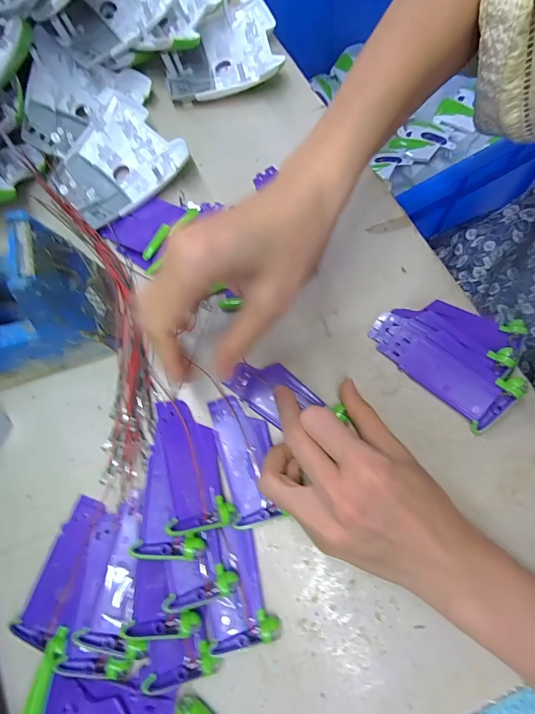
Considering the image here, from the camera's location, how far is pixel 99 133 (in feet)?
1.065

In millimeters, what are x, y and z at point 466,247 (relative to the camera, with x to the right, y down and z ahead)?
(206, -113, 378)

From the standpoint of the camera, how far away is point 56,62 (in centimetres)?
33.1

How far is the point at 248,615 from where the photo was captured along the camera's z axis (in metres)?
0.214

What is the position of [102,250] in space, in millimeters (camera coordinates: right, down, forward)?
(-137, -87, 295)

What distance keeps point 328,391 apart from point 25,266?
8.15 inches

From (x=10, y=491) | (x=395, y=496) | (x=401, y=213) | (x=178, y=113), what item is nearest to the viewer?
(x=395, y=496)

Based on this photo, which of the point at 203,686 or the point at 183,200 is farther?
the point at 183,200

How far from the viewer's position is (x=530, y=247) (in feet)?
1.146

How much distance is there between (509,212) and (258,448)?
0.327m

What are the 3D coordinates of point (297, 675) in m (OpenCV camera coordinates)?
(0.018, 0.193, 0.206)

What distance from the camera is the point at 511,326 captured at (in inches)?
10.00

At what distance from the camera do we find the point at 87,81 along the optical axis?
342mm

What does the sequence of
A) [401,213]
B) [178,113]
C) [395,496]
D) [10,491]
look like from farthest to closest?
[178,113]
[401,213]
[10,491]
[395,496]

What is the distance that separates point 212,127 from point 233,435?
11.50 inches

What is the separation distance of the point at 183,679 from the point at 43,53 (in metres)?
0.496

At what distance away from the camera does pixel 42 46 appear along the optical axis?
32.2 cm

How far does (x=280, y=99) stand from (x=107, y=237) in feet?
0.684

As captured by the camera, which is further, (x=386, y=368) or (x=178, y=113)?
(x=178, y=113)

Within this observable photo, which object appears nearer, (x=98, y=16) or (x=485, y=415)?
(x=485, y=415)

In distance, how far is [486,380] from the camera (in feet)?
0.795

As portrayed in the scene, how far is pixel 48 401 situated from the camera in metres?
0.271

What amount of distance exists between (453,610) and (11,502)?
0.292 metres
